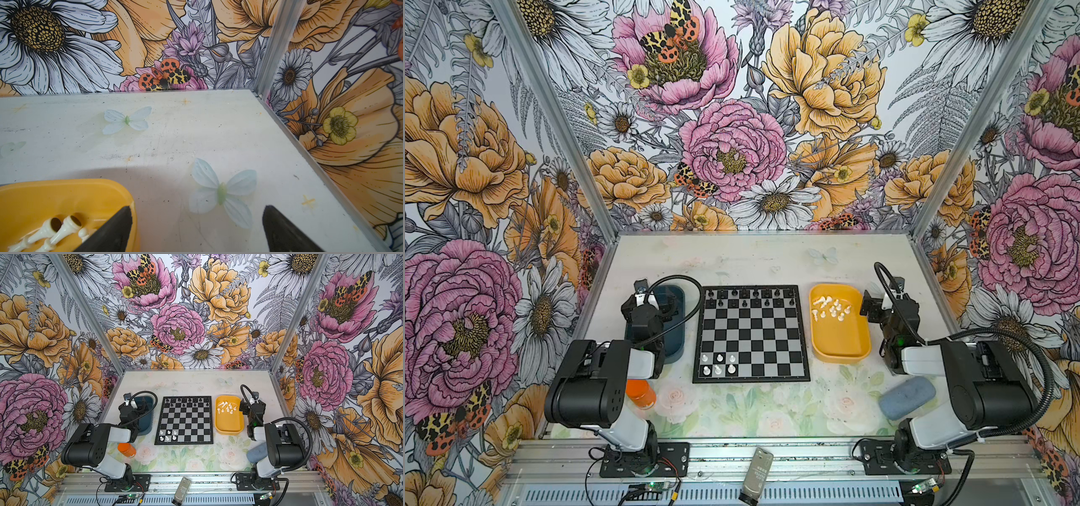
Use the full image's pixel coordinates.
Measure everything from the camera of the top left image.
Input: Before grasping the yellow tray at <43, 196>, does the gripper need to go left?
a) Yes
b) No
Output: a
